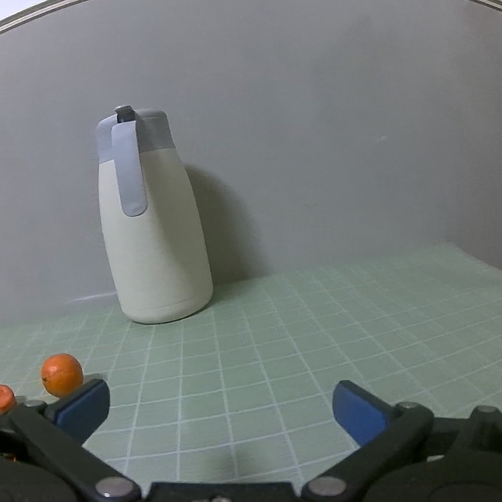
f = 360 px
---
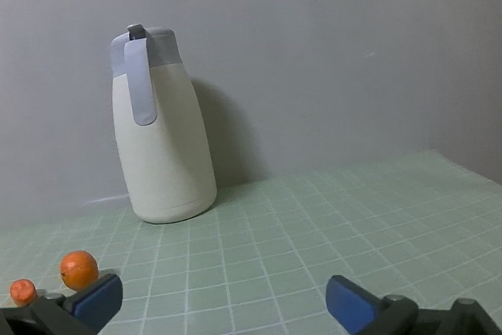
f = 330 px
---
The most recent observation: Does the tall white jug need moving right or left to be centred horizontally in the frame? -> right
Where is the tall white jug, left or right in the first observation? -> left
